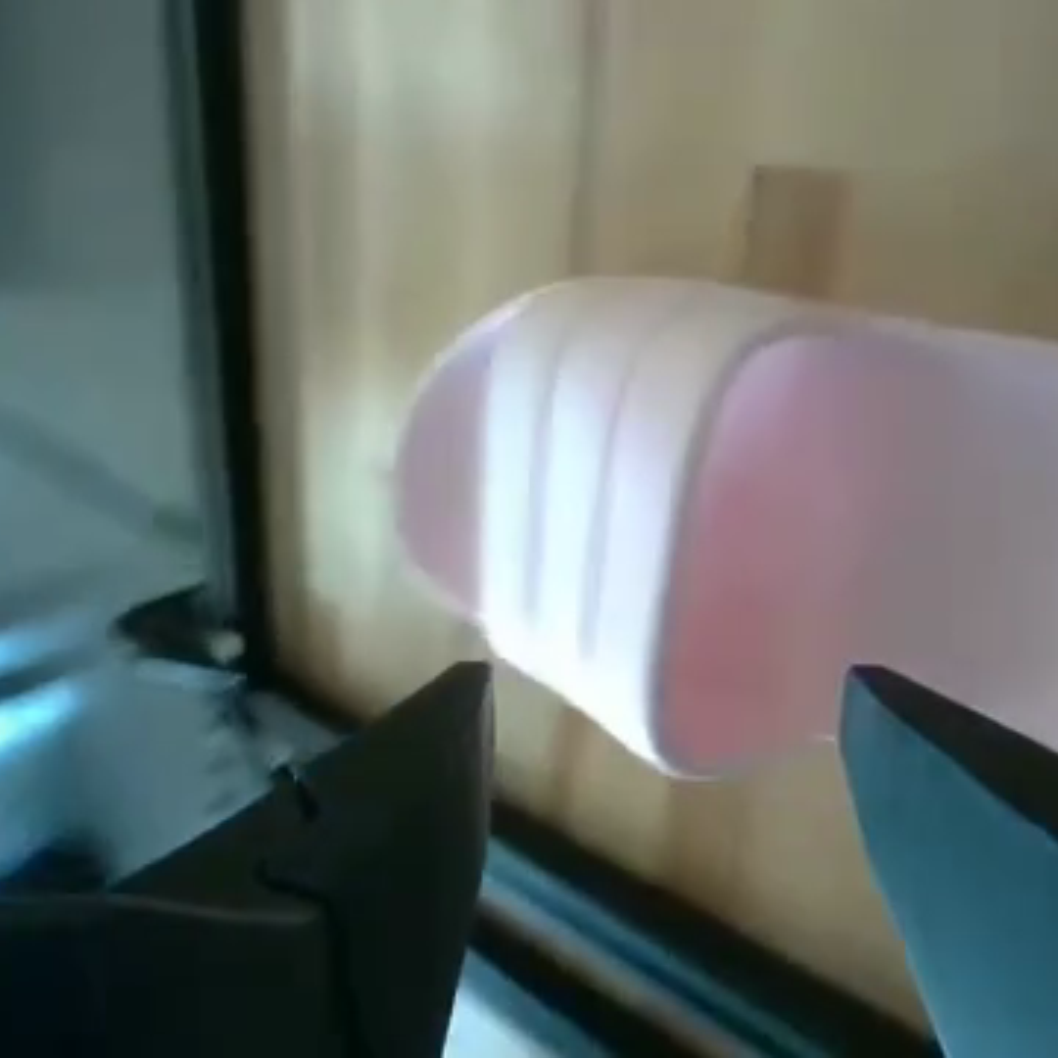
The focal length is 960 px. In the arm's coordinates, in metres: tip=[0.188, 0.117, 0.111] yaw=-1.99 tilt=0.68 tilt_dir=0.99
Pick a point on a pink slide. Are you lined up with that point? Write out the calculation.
Pink slide: pixel (1018, 559)
Where the gripper would land, going straight down: (963, 532)
Gap right in the image ≈ 0.011 m
Gap up in the image ≈ -0.004 m
Image right, in the arm's axes = (cos(yaw), sin(yaw)) = (cos(-1.99), sin(-1.99)) = (-0.407, -0.913)
Image up, in the arm's axes = (-sin(yaw), cos(yaw)) = (0.913, -0.407)
Move = gap right · image right + gap up · image up = 0.011 · (-0.407, -0.913) + (-0.004) · (0.913, -0.407) = (-0.008, -0.008) m
Target = tip + move = (0.188, 0.117) + (-0.008, -0.008) = (0.180, 0.109) m
Length of the move = √((-0.008)² + (-0.008)²) = 0.011 m
Lined up (within 0.02 m)? 0.011 < 0.02, so yes
